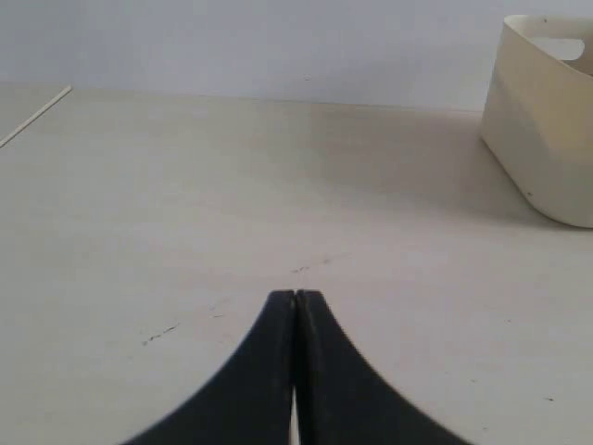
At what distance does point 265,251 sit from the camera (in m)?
0.40

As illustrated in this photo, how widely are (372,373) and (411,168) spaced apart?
18.32 inches

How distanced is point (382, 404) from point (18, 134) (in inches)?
23.88

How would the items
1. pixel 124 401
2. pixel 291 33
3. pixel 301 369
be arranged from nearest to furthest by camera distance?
pixel 301 369 → pixel 124 401 → pixel 291 33

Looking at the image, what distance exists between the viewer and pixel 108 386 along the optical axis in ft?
0.95

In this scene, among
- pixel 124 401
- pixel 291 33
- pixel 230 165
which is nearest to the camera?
pixel 124 401

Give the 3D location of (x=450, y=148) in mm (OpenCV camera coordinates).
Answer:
(192, -66, 564)

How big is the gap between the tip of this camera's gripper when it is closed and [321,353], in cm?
3.5

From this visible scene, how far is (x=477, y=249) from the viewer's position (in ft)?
1.34

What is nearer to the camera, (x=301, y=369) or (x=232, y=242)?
(x=301, y=369)

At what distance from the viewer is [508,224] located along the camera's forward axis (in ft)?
1.45

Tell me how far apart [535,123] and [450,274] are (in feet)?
0.60

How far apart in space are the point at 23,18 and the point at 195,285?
0.50 meters

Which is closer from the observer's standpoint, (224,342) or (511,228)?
(224,342)

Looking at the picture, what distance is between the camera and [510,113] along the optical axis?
498mm

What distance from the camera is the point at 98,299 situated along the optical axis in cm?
34.7

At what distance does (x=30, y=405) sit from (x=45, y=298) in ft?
0.29

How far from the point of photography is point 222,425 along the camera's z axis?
0.06 m

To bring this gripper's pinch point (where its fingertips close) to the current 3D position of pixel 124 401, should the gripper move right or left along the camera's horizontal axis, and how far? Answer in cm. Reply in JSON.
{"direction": "left", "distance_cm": 10.6}

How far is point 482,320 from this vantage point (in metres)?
0.34

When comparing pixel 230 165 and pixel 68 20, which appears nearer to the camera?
pixel 230 165

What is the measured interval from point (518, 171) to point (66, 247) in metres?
0.45

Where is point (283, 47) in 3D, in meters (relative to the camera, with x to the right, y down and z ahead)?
(-0.016, -0.211, 0.626)

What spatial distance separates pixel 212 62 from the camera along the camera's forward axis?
0.65 metres

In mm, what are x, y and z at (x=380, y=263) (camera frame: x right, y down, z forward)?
(73, 53, 390)

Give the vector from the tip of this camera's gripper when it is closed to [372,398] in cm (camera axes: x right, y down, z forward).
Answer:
(1.0, -0.2, -4.9)

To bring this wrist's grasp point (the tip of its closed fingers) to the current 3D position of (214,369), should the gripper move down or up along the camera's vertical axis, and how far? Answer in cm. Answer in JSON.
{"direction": "down", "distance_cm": 7.8}
